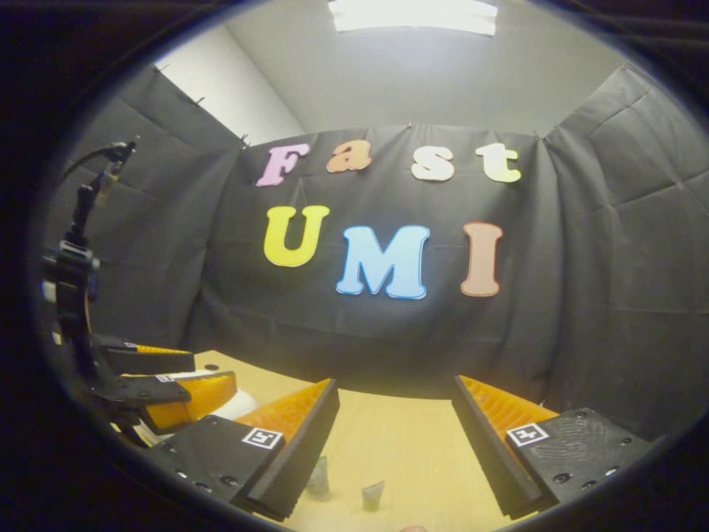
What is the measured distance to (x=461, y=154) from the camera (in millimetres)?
845

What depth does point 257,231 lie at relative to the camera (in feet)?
3.354

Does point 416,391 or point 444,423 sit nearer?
point 444,423

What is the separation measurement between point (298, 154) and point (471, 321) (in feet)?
3.920

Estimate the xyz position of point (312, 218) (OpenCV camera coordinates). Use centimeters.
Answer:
(-17.7, -22.2, 95.2)

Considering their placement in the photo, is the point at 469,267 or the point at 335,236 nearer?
the point at 469,267

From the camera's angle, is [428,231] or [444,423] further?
[428,231]

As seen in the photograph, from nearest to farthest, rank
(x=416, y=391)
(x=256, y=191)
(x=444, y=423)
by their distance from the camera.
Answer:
(x=444, y=423), (x=416, y=391), (x=256, y=191)

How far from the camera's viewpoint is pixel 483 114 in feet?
4.614

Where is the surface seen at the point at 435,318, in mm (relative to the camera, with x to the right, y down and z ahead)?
(261, 198, 723)

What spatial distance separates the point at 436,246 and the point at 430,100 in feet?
5.601

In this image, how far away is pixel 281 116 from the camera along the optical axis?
180.2 centimetres

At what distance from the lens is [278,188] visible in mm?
1060

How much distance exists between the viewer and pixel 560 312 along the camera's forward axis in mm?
583

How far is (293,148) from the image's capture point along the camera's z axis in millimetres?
1121

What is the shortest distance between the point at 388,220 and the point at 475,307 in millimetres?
471

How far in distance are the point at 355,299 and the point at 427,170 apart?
2.132 feet

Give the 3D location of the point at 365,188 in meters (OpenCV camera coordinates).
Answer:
(0.035, -0.361, 0.921)

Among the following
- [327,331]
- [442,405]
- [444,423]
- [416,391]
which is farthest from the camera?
[327,331]

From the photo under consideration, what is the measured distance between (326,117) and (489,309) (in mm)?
2410

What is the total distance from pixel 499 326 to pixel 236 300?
3.500 feet

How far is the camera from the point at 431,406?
0.538 m

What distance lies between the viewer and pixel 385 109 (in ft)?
5.630
